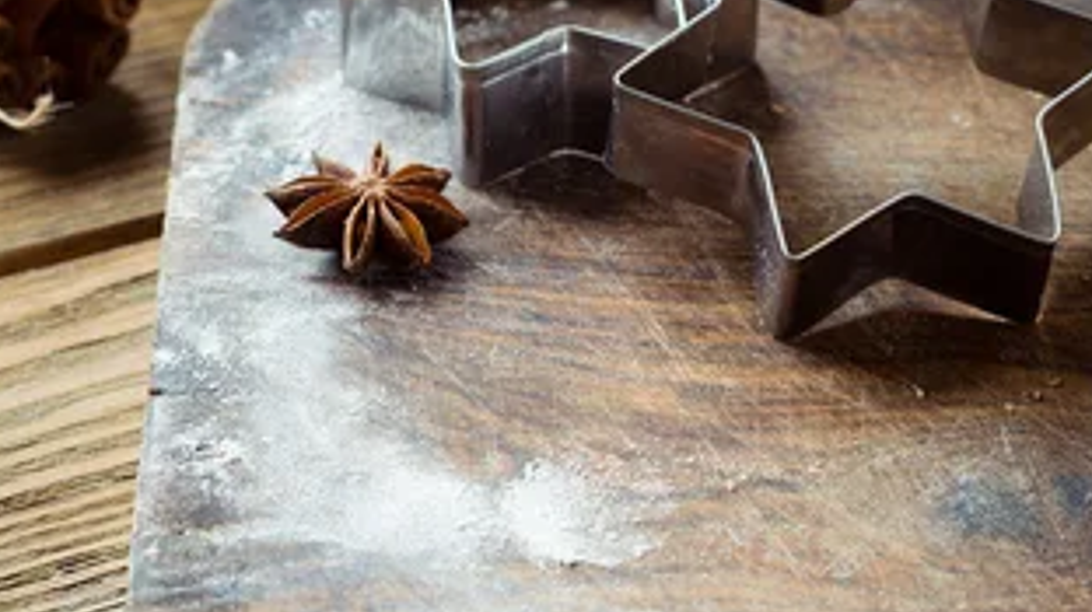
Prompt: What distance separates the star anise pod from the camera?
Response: 20.6 inches

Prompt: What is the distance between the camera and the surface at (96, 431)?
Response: 20.7 inches

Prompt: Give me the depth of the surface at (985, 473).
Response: 19.8 inches

